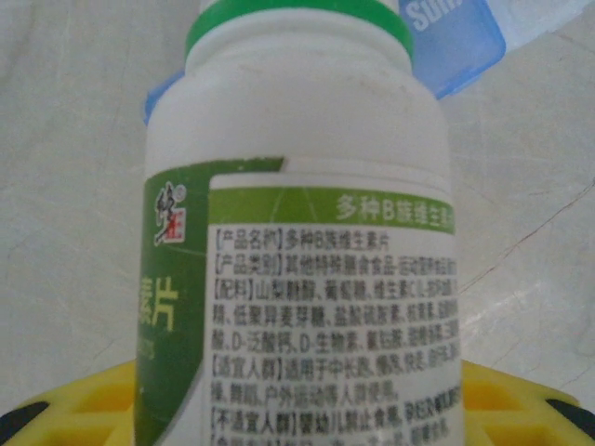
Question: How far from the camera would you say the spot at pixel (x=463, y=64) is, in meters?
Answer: That's 0.090 meters.

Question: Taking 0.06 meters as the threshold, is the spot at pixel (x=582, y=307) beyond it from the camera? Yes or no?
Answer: yes

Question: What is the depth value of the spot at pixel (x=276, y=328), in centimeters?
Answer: Roughly 4.1 centimeters.

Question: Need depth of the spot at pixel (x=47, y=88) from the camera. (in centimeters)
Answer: 10.6 centimeters or so.

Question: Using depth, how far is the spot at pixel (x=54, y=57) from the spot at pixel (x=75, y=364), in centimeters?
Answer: Straight line: 9.4 centimeters.

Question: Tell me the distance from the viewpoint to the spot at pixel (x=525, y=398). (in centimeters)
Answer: 6.2 centimeters or so.

